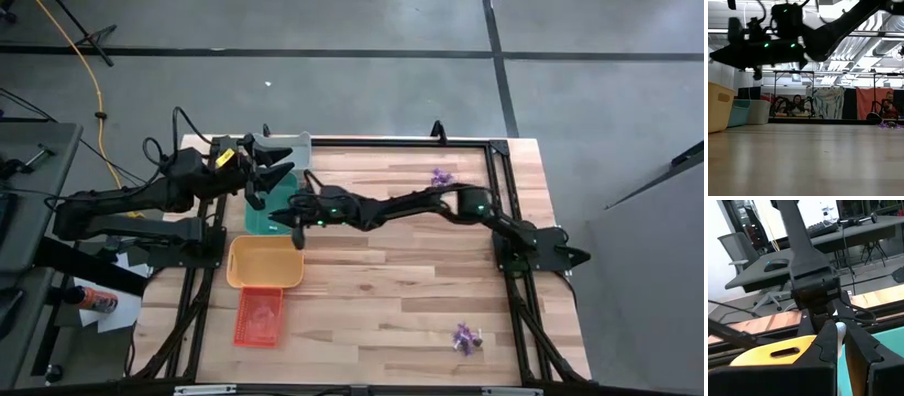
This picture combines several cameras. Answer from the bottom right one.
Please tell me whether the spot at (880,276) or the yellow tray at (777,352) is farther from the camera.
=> The spot at (880,276), by depth.
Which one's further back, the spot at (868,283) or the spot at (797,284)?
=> The spot at (868,283), it's more distant.
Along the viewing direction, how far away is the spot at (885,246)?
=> About 310 centimetres.
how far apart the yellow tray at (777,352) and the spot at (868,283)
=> That's roughly 234 centimetres.
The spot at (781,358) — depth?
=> About 27 centimetres from the camera.
